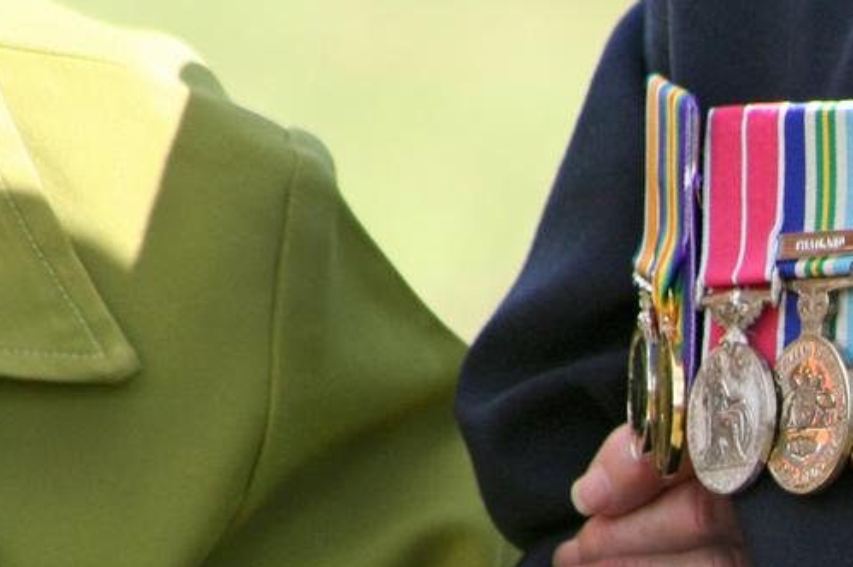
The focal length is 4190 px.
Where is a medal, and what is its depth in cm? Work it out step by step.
Position in the image: (662, 282)
Edges: (658, 470), (670, 86)
Apparent span = √((670 − 658)² + (470 − 86)²) = 384 px
True span ≈ 10.0 cm
Depth = focal length × true span ÷ apparent span = 4190 × 10.0 ÷ 384 = 109.1 cm
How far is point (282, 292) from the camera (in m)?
1.24
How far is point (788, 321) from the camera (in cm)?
105.6
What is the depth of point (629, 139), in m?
1.14
